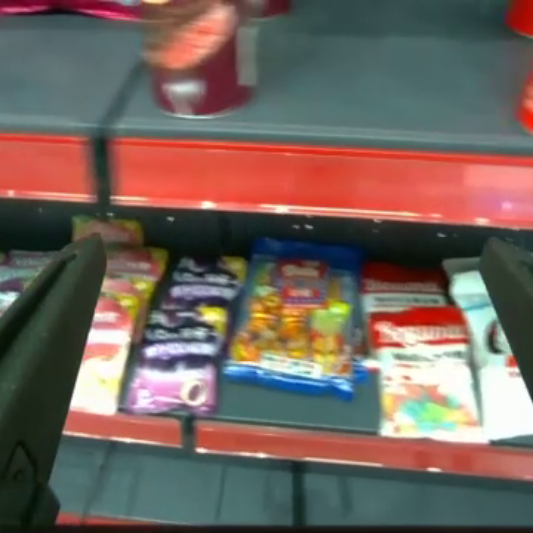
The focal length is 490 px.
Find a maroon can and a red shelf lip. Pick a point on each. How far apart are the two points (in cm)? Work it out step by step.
Maroon can: pixel (203, 34), depth ~ 26.1 cm
Red shelf lip: pixel (465, 190), depth ~ 27.2 cm
Gap in the image plane ~ 16.6 cm
Depth gap = 27.2 - 26.1 = 1.1 cm
Straight-line distance = sqrt(gap in the image plane**2 + depth gap**2) = sqrt(16.6**2 + 1.1**2) = 16.6 cm
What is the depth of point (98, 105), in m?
0.309
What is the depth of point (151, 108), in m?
0.303
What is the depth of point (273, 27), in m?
0.383
